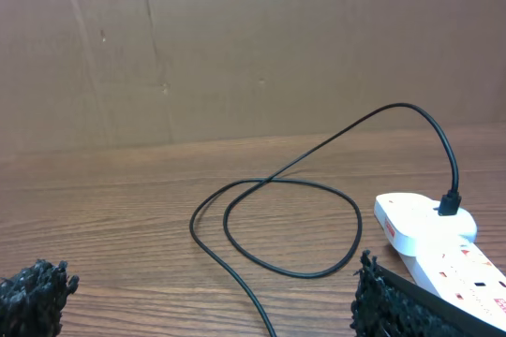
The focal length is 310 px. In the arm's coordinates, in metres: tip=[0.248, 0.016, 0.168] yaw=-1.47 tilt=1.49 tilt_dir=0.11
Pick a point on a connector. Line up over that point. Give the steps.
Connector: at (451, 199)
Spot straight below the gripper: below the picture
Offset right in the picture ≈ 0.201 m
Offset up in the picture ≈ 0.158 m
Picture right, in the arm's axes = (cos(yaw), sin(yaw)) = (cos(-1.47), sin(-1.47)) = (0.101, -0.995)
Picture up, in the arm's axes = (-sin(yaw), cos(yaw)) = (0.995, 0.101)
Move = offset right * picture right + offset up * picture up = 0.201 * (0.101, -0.995) + 0.158 * (0.995, 0.101) = (0.178, -0.184) m
Target = tip + move = (0.248, 0.016) + (0.178, -0.184) = (0.426, -0.168) m
Length of the move = sqrt(0.178^2 + (-0.184)^2) = 0.256 m
Lined up to begin with (within 0.02 m)? 0.256 >= 0.02, so no
